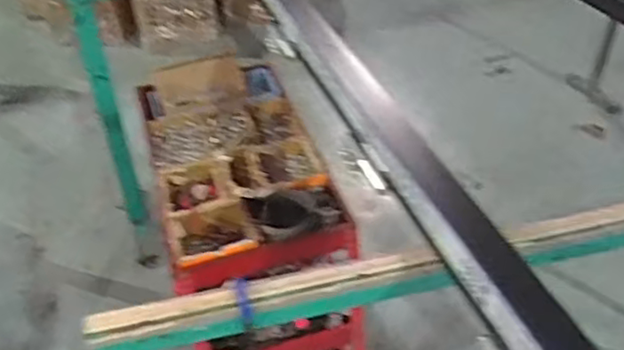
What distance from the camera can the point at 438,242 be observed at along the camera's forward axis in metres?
0.893

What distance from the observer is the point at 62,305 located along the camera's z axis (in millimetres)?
1994

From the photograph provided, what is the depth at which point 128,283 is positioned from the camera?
2058 millimetres

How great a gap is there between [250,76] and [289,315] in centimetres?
94.8

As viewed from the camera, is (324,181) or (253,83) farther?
(253,83)

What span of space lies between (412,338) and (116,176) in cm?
125.8

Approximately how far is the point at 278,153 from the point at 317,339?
41.5 centimetres

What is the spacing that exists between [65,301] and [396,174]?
1412 mm

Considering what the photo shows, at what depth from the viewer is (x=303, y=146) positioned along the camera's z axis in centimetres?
145.6

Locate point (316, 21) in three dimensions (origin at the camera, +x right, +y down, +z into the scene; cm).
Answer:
(0.9, -34.9, 150.8)

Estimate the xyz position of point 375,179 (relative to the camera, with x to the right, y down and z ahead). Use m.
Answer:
(0.100, 0.008, 1.039)

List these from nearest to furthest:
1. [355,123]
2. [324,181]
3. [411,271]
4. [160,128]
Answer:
[411,271] < [355,123] < [324,181] < [160,128]

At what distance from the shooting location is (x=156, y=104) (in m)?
1.622

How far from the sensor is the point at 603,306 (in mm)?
1833

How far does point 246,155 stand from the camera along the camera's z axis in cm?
144.2

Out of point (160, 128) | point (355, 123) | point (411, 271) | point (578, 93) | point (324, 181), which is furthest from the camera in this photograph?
point (578, 93)

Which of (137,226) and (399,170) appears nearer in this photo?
(399,170)

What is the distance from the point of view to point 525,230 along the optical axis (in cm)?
93.2

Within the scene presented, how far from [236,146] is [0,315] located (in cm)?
103.2

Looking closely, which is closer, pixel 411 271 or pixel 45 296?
pixel 411 271

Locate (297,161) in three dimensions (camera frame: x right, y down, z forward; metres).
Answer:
(-0.032, -0.030, 1.452)

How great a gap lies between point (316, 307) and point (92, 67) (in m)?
1.453

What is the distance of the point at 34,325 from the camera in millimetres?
1949
